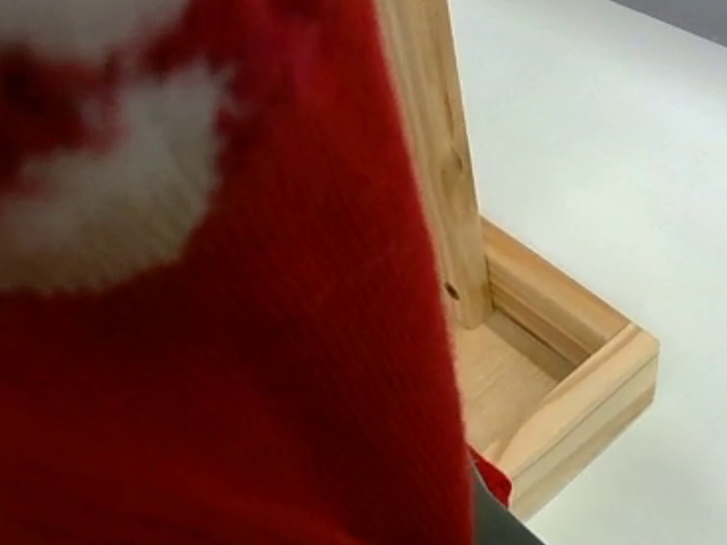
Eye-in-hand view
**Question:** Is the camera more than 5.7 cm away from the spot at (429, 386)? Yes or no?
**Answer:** Yes

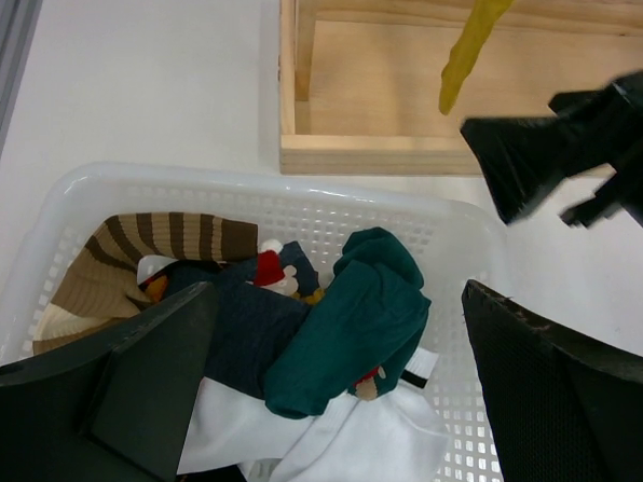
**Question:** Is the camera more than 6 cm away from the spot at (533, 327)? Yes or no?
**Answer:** Yes

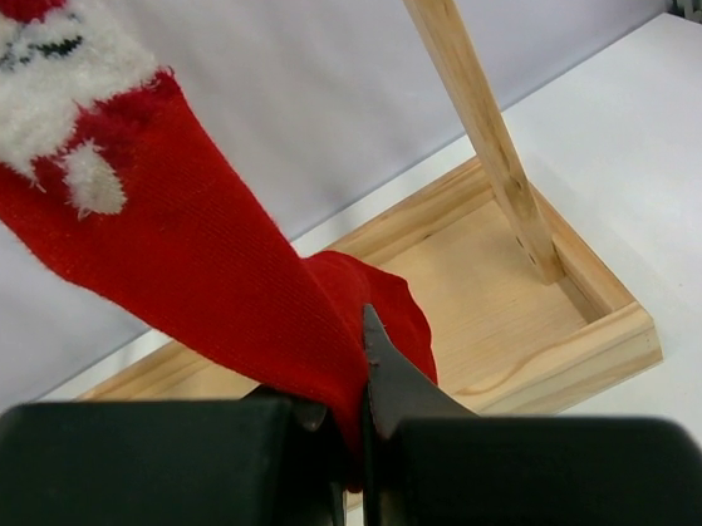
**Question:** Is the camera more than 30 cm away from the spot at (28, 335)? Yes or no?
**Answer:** Yes

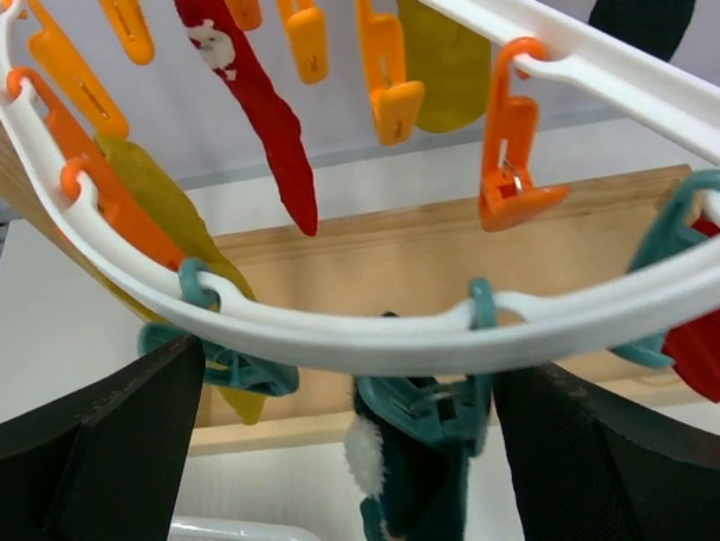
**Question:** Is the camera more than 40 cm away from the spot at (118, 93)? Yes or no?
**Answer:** Yes

